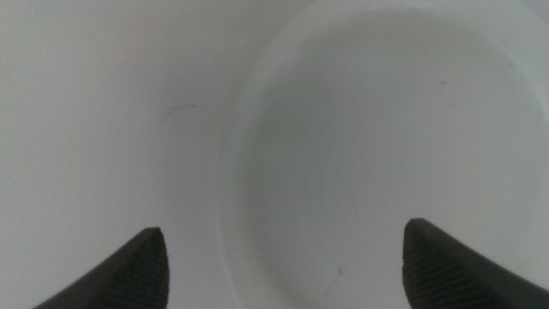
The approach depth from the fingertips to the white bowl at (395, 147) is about 8 cm.
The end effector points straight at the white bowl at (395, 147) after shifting 5 cm to the right and 1 cm up.
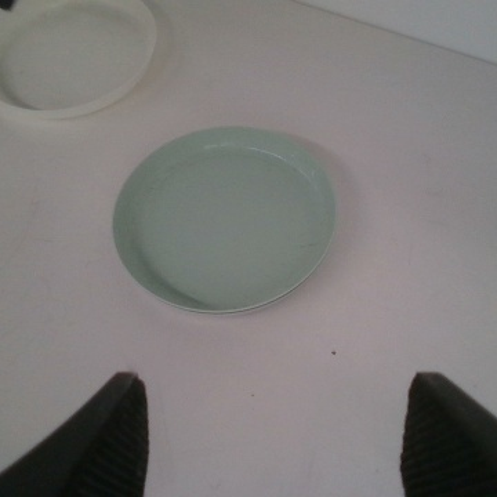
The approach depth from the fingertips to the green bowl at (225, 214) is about 41 cm.
